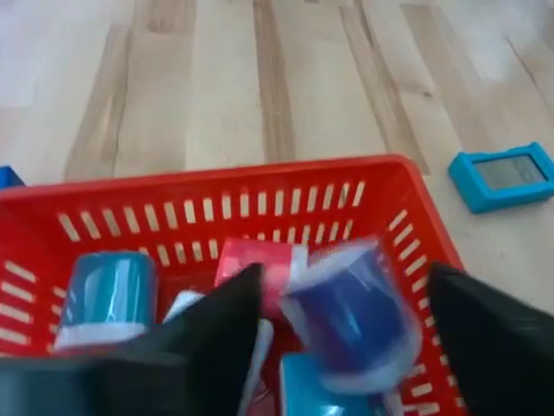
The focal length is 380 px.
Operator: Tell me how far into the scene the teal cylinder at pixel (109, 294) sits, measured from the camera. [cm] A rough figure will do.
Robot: ~14 centimetres
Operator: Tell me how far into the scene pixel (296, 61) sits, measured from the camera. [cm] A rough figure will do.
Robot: ~27 centimetres
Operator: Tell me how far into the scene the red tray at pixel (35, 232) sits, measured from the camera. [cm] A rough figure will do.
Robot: ~13 centimetres
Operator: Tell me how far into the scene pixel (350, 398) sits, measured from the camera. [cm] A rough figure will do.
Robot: ~12 centimetres
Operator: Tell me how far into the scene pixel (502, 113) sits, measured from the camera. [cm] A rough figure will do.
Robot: ~26 centimetres
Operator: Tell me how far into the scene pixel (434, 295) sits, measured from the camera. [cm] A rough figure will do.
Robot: ~9 centimetres
